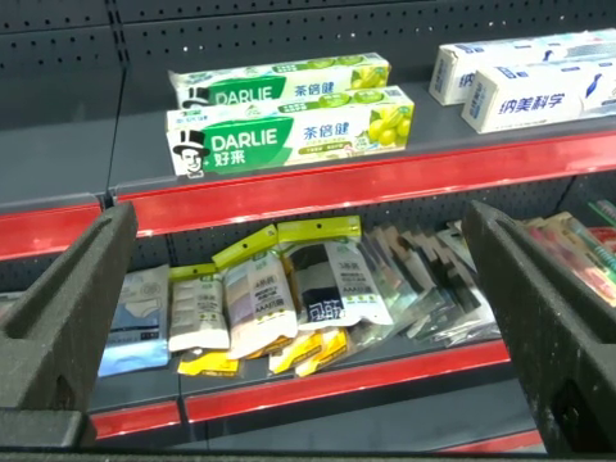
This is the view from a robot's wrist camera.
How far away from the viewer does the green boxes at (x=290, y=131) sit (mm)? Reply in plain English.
From the lens, the green boxes at (x=290, y=131) is about 382 millimetres away.
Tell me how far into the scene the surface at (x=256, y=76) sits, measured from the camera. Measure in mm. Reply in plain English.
The surface at (x=256, y=76) has a depth from the camera of 428 millimetres.
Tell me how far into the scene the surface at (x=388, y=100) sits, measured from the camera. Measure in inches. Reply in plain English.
In camera coordinates, the surface at (x=388, y=100) has a depth of 15.7 inches.
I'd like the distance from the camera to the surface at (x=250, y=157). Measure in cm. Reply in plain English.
The range from the camera to the surface at (x=250, y=157) is 39.0 centimetres.
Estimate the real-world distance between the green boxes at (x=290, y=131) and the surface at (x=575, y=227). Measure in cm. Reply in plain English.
From the green boxes at (x=290, y=131) to the surface at (x=575, y=227) it is 87.2 centimetres.
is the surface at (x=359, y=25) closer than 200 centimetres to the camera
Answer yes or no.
Yes
